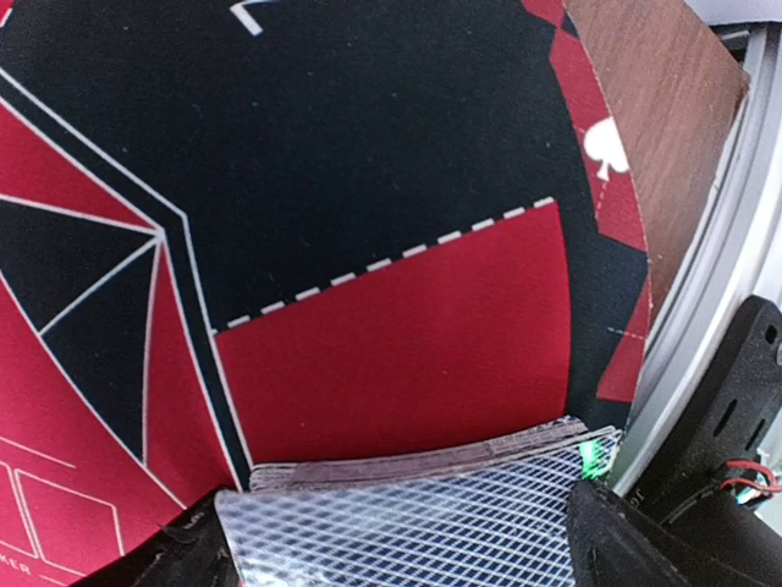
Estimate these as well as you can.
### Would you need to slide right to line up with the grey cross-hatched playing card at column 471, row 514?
Yes

